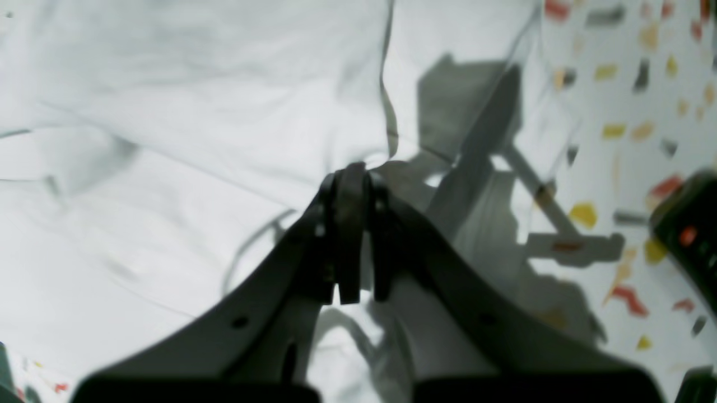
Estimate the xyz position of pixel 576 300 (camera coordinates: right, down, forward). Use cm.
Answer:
(11.6, 5.3, 16.4)

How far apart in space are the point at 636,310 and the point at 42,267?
0.34m

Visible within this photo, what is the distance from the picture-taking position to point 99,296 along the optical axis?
0.18 meters

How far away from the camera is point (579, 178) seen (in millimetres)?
160

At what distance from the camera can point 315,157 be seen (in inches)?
6.78

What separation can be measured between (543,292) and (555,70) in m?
0.12

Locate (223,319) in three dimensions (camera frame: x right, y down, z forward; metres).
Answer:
(-0.026, 0.022, 0.057)

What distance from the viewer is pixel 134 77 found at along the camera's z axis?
0.598 feet

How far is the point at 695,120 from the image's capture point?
0.485ft

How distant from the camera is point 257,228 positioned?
0.18 m

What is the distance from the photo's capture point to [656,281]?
16.0 cm

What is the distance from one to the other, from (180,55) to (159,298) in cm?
14.4

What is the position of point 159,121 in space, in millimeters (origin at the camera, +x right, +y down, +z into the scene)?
(-118, -47, 180)

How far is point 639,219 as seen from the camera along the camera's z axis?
0.16 meters

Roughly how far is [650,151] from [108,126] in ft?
0.98

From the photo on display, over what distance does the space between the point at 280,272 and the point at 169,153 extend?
0.497 feet

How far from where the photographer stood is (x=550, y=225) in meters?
0.16
